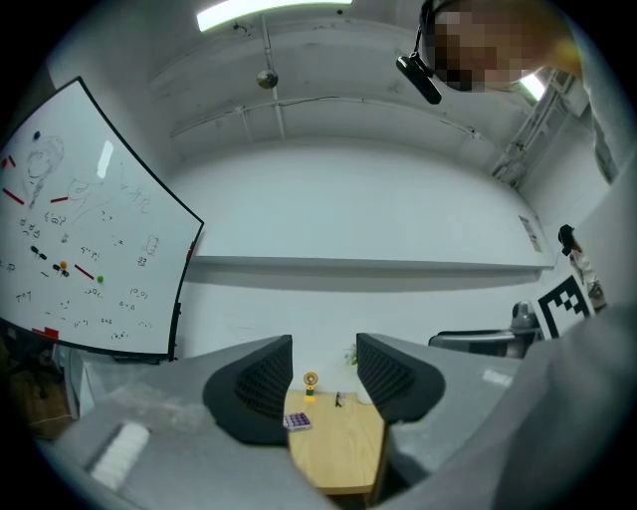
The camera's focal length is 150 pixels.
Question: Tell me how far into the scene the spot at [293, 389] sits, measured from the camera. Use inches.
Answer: approximately 25.1 inches

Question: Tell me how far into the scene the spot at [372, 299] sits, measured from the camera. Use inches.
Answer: approximately 33.8 inches

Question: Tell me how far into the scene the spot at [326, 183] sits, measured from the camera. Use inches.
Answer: approximately 42.4 inches

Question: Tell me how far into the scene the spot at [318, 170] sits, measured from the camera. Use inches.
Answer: approximately 45.5 inches

